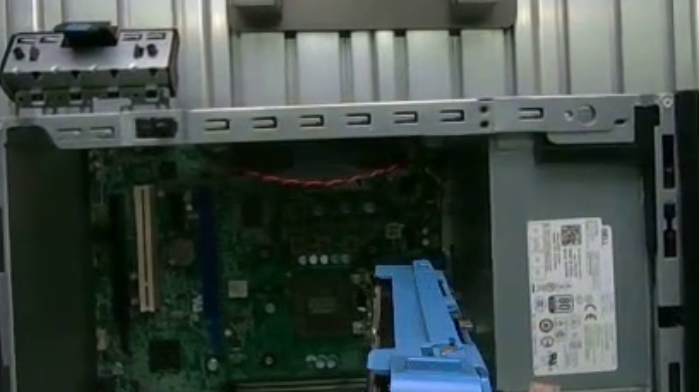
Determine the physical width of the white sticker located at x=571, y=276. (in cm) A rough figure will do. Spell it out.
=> four centimetres
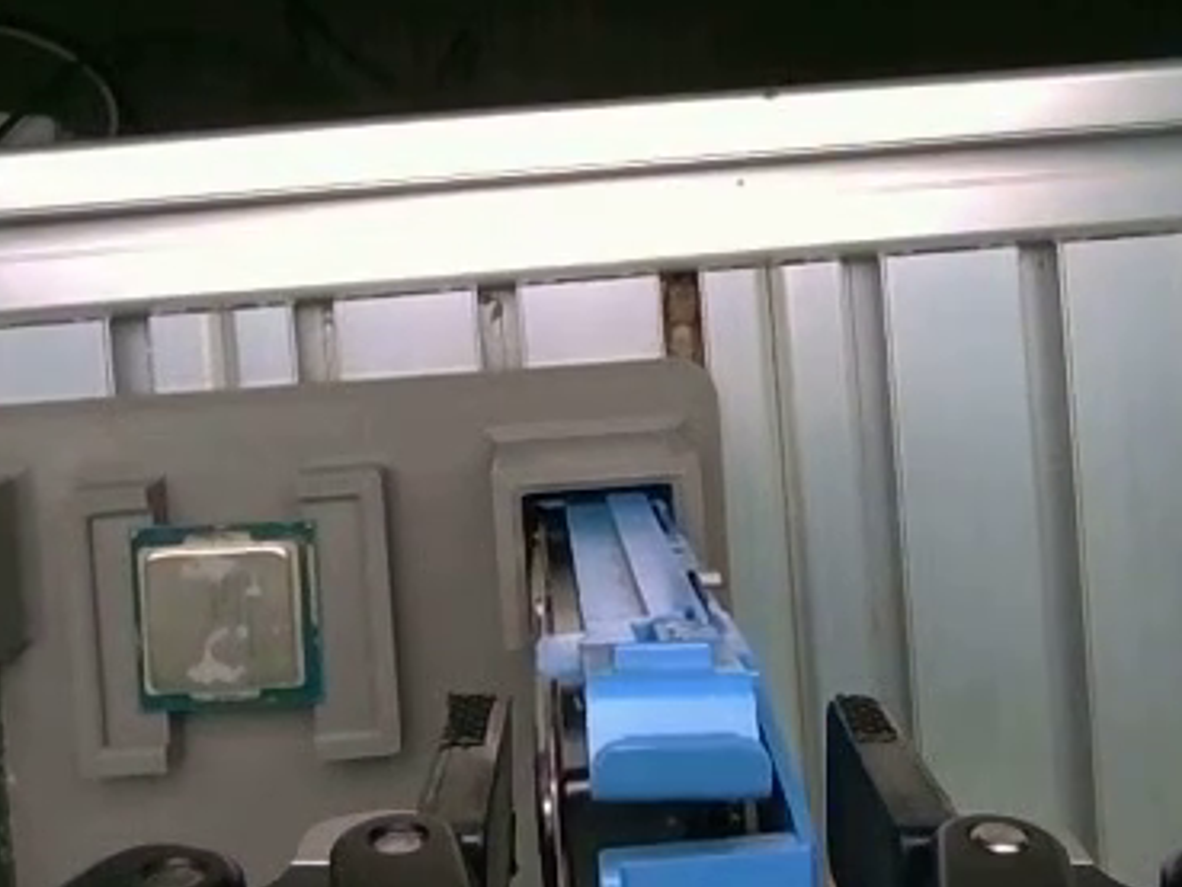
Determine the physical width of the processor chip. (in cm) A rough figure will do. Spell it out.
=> three centimetres
